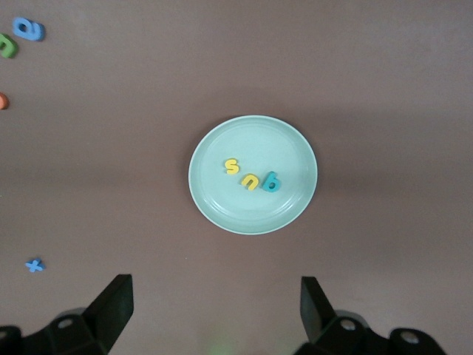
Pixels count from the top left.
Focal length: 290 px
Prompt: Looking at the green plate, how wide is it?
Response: 19.9 cm

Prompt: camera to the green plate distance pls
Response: 44.4 cm

